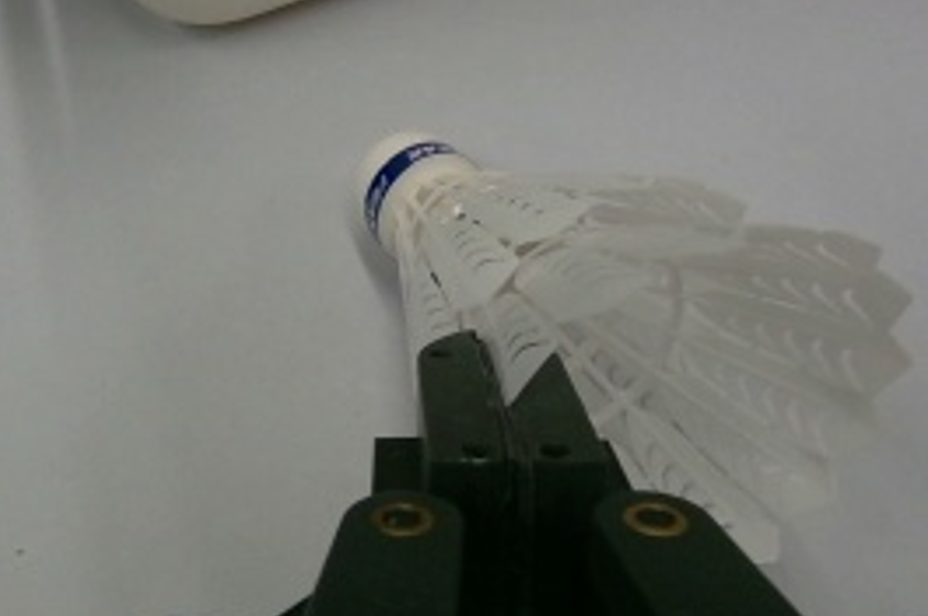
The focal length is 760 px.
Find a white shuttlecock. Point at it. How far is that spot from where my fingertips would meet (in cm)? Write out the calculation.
Where the fingertips would meet: at (475, 393), depth ≈ 11.2 cm
White shuttlecock: at (712, 320), depth ≈ 13.3 cm
Forward = object depth − fingertip depth = 13.3 − 11.2 = 2.1 cm
Right of the fingertips ≈ 4.3 cm
Down from the fingertips ≈ -1.2 cm
Distance = √(forward² + right² + down²) = √(2.1² + 4.3² + (-1.2)²) = 4.9 cm
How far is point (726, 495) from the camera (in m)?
0.12
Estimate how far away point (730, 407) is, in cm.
12.5
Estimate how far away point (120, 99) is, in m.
0.21
